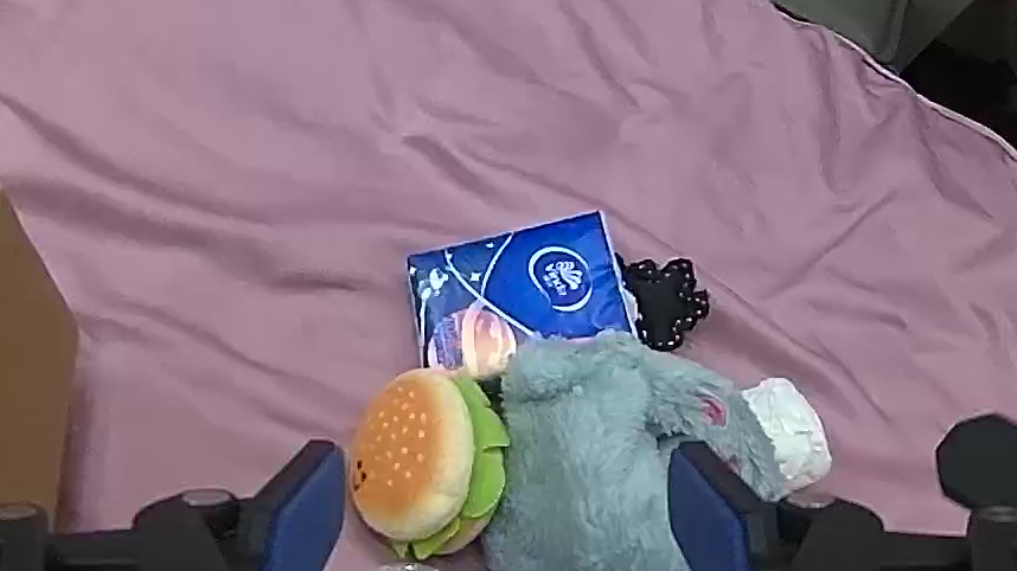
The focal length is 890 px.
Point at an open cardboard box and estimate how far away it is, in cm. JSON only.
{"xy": [23, 313], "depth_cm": 21.8}
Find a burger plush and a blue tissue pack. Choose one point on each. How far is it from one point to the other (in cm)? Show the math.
Burger plush: pixel (420, 467), depth ≈ 25.4 cm
Blue tissue pack: pixel (520, 283), depth ≈ 30.7 cm
Gap across the image ≈ 6.0 cm
Depth gap = 30.7 - 25.4 = 5.3 cm
Straight-line distance = sqrt(gap across the image^2 + depth gap^2) = sqrt(6.0^2 + 5.3^2) = 8.0 cm
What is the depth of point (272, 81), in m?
0.378
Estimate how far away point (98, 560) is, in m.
0.085
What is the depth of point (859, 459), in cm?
31.9
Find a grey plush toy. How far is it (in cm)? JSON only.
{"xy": [592, 514], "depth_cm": 22.7}
